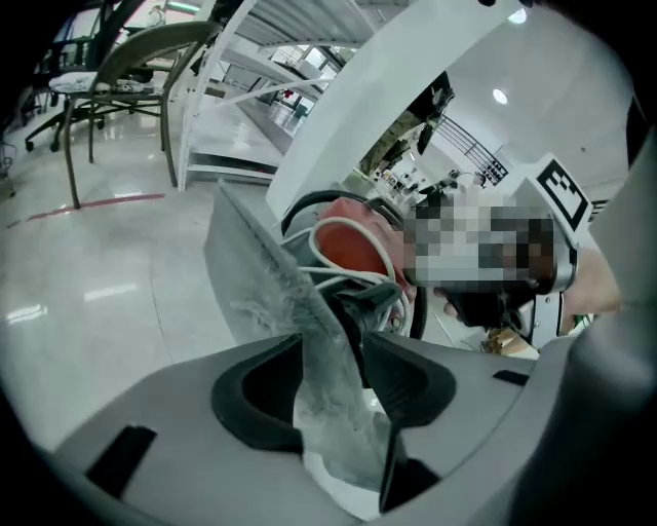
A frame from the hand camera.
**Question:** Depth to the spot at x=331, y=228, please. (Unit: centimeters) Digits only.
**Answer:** 19.9

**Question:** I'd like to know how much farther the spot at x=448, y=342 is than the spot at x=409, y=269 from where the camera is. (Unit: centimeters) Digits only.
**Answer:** 38.6

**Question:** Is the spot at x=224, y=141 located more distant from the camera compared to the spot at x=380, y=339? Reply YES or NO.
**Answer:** YES

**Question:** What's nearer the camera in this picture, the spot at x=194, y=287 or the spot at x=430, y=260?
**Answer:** spot at x=430, y=260

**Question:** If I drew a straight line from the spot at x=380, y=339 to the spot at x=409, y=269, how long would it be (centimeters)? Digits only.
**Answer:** 7.6

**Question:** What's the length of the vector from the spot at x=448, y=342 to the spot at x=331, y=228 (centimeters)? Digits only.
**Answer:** 70.1

